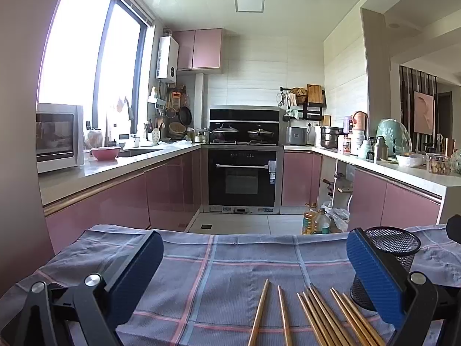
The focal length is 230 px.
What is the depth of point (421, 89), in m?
2.94
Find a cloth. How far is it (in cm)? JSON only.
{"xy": [185, 335], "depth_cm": 19.5}
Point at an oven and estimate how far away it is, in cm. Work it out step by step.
Pixel: (243, 177)
Endpoints: (202, 178), (281, 179)
Apparent size = sqrt((281 - 202)^2 + (179 - 178)^2) = 79 px
Physical size ≈ 87.2 cm
Depth = focal length * physical size / apparent size = 230 * 87.2 / 79 = 253.9 cm
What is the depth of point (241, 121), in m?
2.76
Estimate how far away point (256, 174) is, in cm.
248.5
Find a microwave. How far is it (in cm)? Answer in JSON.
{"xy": [62, 150], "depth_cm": 61.5}
